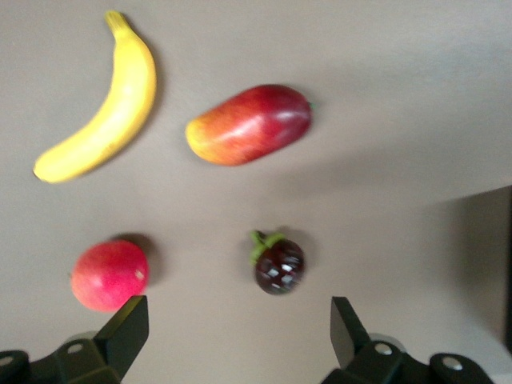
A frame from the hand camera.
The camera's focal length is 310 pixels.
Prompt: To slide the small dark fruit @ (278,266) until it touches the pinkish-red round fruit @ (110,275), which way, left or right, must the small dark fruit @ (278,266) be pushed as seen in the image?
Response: left

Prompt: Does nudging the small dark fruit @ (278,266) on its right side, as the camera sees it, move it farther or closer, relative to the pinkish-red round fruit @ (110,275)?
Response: closer

